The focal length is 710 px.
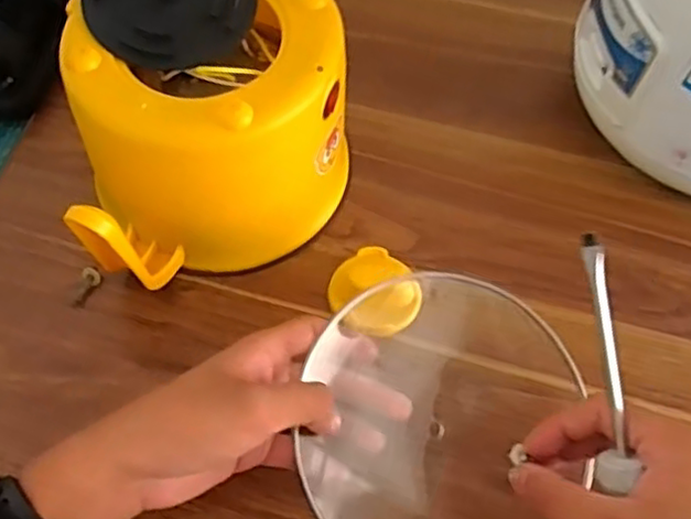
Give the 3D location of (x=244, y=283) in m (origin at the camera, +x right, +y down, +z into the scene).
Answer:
(-0.064, 0.015, 0.442)

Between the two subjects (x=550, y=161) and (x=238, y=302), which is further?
(x=550, y=161)

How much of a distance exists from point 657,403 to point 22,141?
0.44 metres

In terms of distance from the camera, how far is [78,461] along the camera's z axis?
31.0cm

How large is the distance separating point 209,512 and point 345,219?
0.20 m

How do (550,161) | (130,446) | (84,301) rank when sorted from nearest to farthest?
(130,446) → (84,301) → (550,161)

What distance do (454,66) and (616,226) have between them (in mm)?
161

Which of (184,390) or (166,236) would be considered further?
(166,236)

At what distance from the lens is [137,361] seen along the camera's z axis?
0.42m

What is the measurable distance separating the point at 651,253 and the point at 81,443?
355 mm

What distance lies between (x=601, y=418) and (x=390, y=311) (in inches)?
5.37

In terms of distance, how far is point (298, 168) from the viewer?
39.2cm

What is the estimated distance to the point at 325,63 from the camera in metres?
0.37

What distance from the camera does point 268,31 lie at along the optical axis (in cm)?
41.5

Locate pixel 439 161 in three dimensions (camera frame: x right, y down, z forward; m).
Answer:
(0.063, -0.067, 0.493)

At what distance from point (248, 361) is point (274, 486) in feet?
0.27

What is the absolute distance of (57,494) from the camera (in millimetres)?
309

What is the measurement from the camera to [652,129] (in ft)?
1.46

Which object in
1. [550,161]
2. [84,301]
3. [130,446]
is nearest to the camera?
[130,446]

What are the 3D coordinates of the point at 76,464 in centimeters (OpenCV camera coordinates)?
(-12.1, 9.2, 31.0)

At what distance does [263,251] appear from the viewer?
1.433ft

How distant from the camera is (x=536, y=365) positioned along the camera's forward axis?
16.89 inches

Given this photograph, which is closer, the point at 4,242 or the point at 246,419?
the point at 246,419
